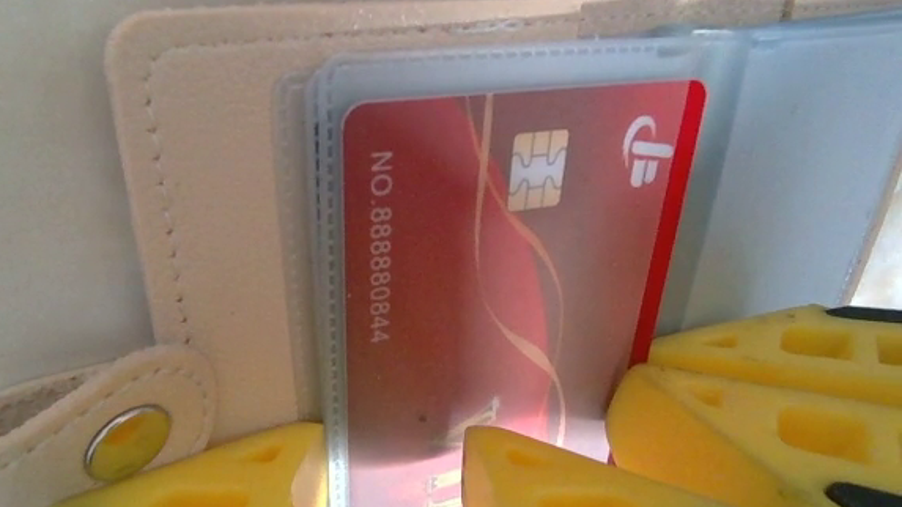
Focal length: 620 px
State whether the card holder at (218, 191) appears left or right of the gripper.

Left, I think.

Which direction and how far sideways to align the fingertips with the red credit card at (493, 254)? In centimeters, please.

From here, 1.4 centimeters right.

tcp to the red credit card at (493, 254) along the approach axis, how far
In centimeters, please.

The red credit card at (493, 254) is 0.7 centimeters ahead.

